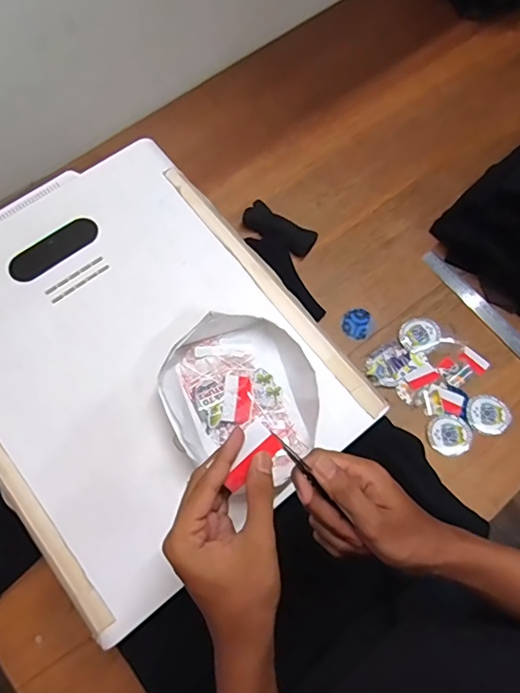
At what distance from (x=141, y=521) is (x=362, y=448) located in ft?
0.97

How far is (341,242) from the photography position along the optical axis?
33.04 inches

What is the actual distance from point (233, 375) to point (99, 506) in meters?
0.20

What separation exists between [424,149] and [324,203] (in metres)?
0.23

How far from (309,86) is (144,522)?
85.2cm

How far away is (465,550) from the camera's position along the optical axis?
390mm

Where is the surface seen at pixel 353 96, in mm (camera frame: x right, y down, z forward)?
(180, -484, 966)

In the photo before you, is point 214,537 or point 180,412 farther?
point 180,412

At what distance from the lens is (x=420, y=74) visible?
0.97 m

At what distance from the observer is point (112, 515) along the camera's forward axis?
1.780 ft

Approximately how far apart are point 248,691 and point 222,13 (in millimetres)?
1027

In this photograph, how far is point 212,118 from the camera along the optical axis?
93.6 centimetres

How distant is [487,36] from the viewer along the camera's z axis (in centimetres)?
102.2

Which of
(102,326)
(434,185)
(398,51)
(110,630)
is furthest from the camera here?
(398,51)

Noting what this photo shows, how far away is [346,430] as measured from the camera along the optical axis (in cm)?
56.7

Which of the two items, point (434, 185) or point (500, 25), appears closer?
point (434, 185)

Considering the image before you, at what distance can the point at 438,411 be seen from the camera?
0.75m

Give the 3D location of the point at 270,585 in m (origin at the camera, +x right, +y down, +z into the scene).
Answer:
(0.007, 0.167, 0.349)

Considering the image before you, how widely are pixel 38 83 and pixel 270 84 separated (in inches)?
19.24

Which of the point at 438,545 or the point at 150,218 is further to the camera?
the point at 150,218

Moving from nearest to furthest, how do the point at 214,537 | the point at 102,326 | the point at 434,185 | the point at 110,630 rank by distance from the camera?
1. the point at 214,537
2. the point at 110,630
3. the point at 102,326
4. the point at 434,185

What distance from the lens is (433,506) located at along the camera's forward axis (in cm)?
68.1

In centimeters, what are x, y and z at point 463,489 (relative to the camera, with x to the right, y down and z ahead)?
(29.3, 20.5, 71.7)
